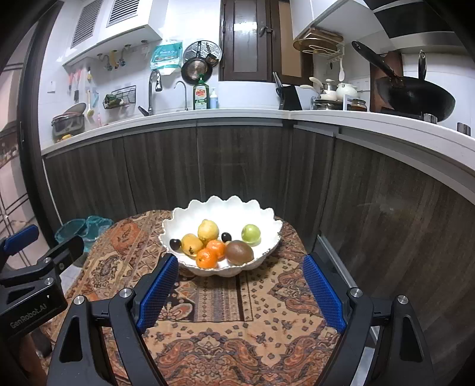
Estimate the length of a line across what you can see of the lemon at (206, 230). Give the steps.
Actual size ≈ 5.2 cm
Edges: (197, 236), (217, 225)
Size in the image = √((217 - 197)² + (236 - 225)²) = 23 px
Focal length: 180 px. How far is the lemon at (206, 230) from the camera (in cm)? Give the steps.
Depth = focal length · actual size / size in the image = 180 · 5.2 / 23 = 40.7 cm
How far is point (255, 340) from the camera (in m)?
0.232
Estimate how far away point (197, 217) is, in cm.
51.1
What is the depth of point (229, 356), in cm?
20.5
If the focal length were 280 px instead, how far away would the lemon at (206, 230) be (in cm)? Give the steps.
Depth = focal length · actual size / size in the image = 280 · 5.2 / 23 = 63.3 cm
